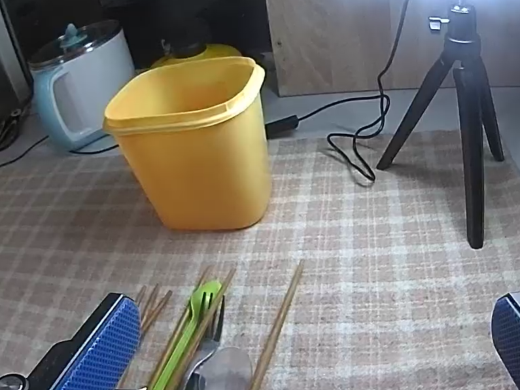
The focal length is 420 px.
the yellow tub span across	13.2 centimetres
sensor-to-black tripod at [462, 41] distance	31.5 centimetres
